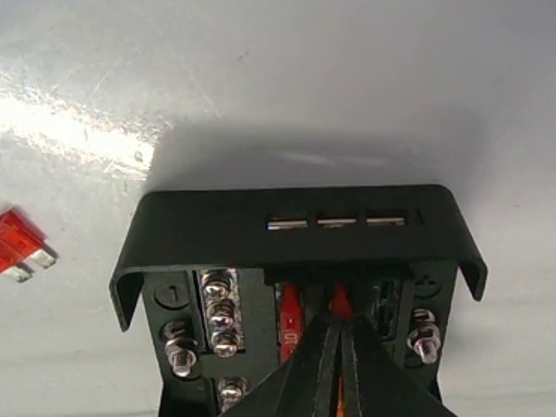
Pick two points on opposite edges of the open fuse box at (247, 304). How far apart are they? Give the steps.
Real span: about 8.8 cm
Edge pixels: (116, 308), (450, 300)
Span in the image = sqrt((450 - 116)^2 + (308 - 300)^2) = 334 px
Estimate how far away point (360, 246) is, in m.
0.141
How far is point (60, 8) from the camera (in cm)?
12.6
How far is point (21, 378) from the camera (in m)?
0.195
